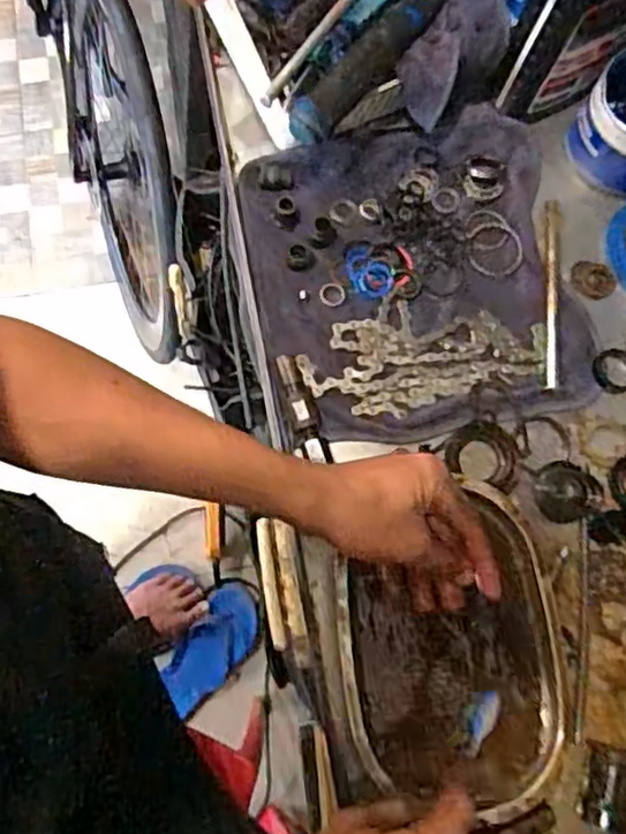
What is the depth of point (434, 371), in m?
0.597
